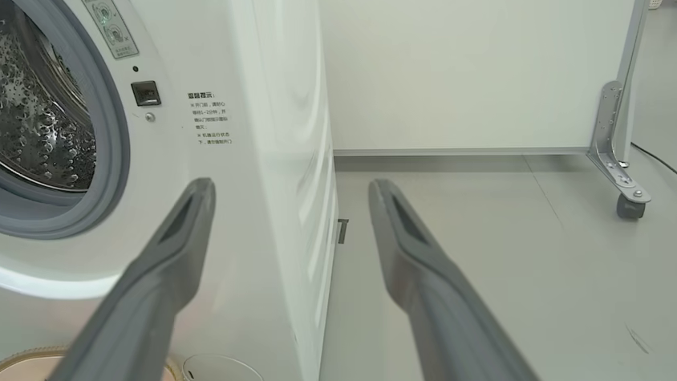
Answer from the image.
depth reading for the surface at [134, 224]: 34.5 centimeters
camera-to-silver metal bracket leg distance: 85.3 centimeters
